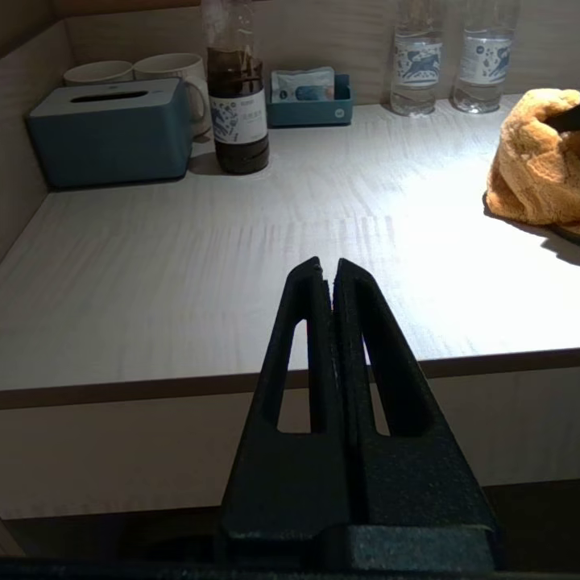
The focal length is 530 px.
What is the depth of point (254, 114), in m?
0.583
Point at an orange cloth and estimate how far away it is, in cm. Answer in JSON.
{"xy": [557, 178], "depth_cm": 45.7}
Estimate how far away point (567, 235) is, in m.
0.480
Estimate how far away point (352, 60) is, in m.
0.739
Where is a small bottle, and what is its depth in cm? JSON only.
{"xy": [417, 31], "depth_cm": 67.2}
